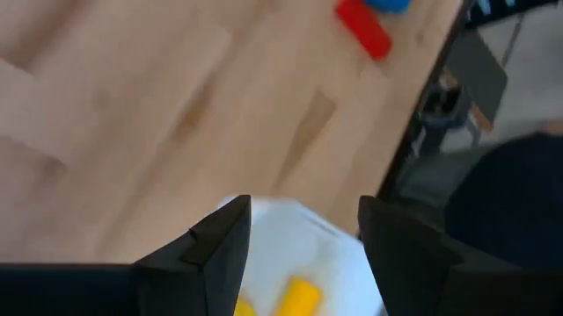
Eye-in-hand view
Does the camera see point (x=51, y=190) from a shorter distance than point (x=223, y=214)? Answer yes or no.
No

